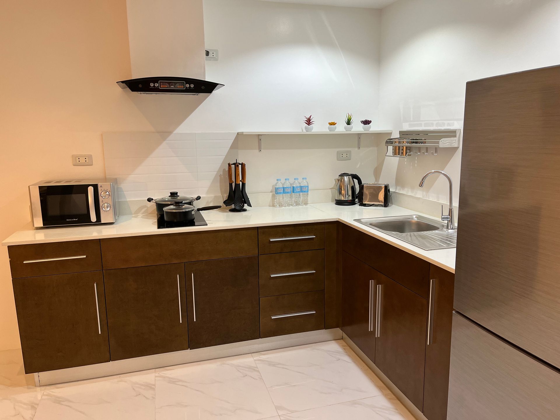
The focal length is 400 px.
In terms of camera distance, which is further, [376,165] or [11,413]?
[376,165]

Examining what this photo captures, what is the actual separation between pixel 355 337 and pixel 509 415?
153cm

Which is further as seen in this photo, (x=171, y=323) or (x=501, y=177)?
(x=171, y=323)

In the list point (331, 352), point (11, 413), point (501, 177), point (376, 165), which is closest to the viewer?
point (501, 177)

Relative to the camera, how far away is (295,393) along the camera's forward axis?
7.48 feet

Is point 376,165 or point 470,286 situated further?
point 376,165

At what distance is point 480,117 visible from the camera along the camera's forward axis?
1.14 metres

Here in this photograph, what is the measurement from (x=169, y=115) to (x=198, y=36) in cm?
60

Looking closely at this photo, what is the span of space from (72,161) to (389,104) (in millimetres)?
2360

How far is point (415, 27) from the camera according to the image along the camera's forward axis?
2779mm

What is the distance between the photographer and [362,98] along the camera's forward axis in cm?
329

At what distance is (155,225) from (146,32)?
3.91 feet

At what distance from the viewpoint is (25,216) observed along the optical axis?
106 inches

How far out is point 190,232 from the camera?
244 cm

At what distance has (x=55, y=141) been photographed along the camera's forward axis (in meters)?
2.69

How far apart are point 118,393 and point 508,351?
2.08 meters

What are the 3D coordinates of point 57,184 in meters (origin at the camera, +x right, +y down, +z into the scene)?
(-1.34, -0.15, 2.43)

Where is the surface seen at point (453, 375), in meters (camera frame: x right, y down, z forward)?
(0.58, 0.55, 1.34)

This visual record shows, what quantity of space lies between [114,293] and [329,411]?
1.38 metres

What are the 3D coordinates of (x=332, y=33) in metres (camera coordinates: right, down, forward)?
(0.41, -1.38, 3.14)

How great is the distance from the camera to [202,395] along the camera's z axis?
7.46 feet

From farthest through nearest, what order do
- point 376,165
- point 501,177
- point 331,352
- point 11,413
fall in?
point 376,165 > point 331,352 > point 11,413 > point 501,177

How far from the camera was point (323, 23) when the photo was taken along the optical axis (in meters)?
3.11
